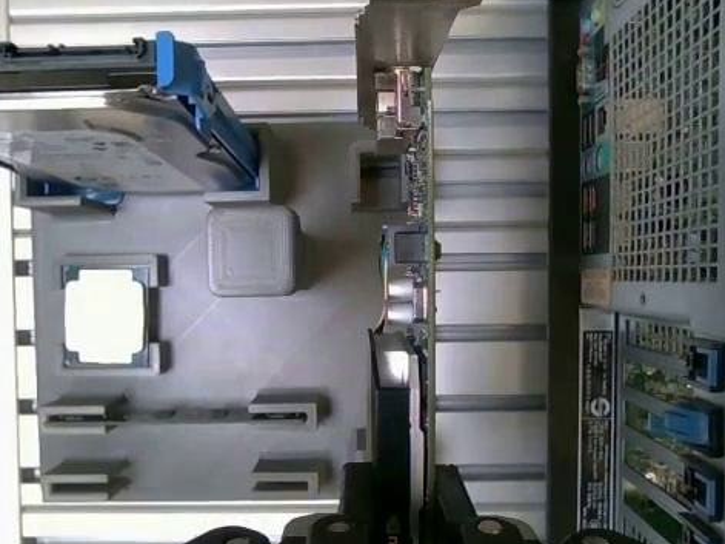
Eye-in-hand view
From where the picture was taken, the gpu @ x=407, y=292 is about 156 millimeters away.
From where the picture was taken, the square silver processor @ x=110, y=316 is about 317 millimeters away.
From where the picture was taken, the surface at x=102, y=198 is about 321 millimeters away.
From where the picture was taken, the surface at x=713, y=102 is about 195 millimeters away.
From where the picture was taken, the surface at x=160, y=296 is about 331 millimeters away.
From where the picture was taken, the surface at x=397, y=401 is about 142 millimeters away.
